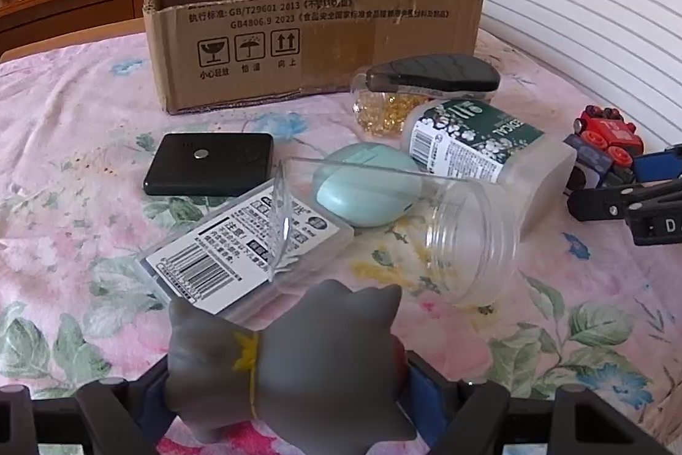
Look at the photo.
To put the barcode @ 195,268 where the black lid is, should it go right or left in the photo?
[A] right
[B] left
A
Quick one: in the image, is the gray cat toy right of the barcode or left of it?
[A] right
[B] left
A
Is the barcode down or up from the cardboard box @ 243,27, going by the image?
[A] up
[B] down
B
If you use the cardboard box @ 243,27 as a reference, is the black lid on the left or the right in the photo?
[A] right
[B] left
A
